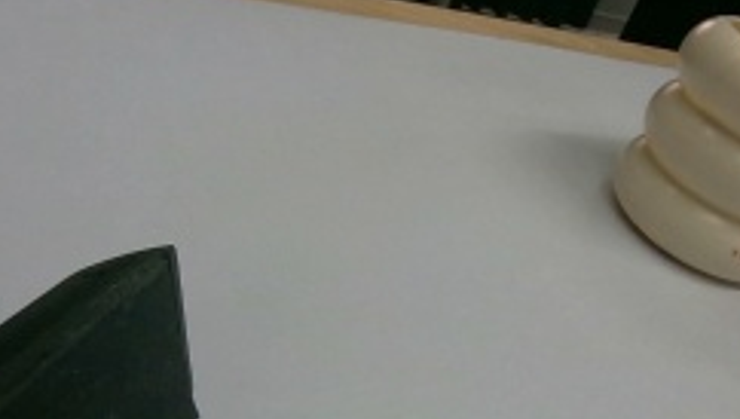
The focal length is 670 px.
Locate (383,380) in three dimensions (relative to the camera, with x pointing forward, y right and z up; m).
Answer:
(0.200, 0.004, -0.052)

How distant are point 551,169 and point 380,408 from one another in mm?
194

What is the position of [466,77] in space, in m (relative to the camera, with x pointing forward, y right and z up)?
(0.409, 0.060, 0.080)

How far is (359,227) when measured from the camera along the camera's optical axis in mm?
259

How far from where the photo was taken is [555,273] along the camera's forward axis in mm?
269

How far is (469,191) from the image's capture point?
30.2 centimetres

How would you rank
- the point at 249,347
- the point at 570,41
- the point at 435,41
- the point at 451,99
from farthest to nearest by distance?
the point at 570,41, the point at 435,41, the point at 451,99, the point at 249,347

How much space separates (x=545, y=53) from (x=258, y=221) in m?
0.33

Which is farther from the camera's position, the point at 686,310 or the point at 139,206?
the point at 686,310

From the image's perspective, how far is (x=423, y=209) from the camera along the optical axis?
28.1 cm

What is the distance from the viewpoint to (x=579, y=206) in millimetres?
320

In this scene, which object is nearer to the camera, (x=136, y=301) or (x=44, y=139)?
(x=136, y=301)

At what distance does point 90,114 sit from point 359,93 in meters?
0.13

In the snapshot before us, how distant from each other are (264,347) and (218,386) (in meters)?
0.02

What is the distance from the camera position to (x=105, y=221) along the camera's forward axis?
0.740 feet

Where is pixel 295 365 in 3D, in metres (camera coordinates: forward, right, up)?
(0.197, -0.022, -0.046)

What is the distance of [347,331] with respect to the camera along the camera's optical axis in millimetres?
213

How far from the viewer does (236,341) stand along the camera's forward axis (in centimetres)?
19.9

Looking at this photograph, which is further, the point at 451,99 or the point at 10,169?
the point at 451,99

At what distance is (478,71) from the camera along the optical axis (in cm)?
42.3

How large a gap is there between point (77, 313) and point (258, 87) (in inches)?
10.45

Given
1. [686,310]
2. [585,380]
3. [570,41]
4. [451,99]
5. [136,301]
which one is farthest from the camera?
[570,41]

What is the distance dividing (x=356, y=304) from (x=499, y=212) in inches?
3.91
